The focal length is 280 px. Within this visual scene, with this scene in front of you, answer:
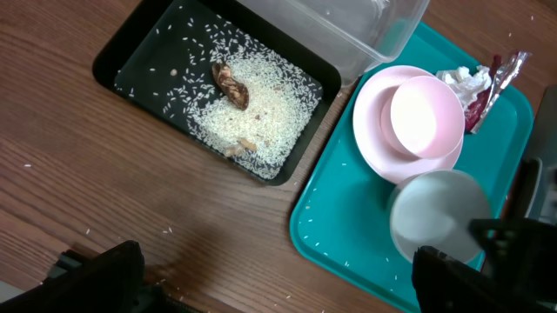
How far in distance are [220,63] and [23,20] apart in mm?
243

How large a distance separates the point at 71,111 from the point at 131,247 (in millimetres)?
345

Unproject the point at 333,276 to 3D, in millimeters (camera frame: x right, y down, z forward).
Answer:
(77, 168, 398)

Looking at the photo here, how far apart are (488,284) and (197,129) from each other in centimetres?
35.2

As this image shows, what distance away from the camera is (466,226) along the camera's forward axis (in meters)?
0.34

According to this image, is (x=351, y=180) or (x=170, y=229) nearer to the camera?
(x=170, y=229)

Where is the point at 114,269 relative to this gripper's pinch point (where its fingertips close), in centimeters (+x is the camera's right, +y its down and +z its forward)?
(-4.5, -0.2, -1.7)

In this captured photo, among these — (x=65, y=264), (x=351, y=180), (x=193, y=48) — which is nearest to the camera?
(x=65, y=264)

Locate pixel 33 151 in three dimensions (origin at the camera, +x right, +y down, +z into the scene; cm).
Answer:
(-29.5, -0.7, 33.6)

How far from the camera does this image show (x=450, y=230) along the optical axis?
351mm

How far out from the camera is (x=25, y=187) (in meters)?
0.33

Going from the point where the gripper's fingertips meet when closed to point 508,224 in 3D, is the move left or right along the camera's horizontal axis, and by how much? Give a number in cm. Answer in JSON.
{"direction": "right", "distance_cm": 22.5}

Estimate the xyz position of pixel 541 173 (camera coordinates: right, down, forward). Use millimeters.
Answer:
(418, 26, 446)

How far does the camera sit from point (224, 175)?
0.38 metres

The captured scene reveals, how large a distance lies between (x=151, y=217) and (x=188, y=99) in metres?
0.16

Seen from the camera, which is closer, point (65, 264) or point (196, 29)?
point (65, 264)

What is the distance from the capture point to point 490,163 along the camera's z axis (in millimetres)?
468

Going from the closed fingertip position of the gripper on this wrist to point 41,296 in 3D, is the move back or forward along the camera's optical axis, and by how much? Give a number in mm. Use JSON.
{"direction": "back", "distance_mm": 37}

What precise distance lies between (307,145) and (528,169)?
1.281ft

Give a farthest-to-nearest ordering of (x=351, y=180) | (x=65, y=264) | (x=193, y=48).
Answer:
(x=351, y=180) → (x=193, y=48) → (x=65, y=264)

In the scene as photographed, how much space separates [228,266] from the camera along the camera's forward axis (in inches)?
14.57

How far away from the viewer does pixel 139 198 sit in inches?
13.99

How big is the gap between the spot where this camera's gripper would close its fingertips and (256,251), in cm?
30.0

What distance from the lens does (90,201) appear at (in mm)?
343

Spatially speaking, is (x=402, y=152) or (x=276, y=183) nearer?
(x=276, y=183)

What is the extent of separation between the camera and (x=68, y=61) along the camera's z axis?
0.35 meters

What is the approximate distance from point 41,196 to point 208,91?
0.24 m
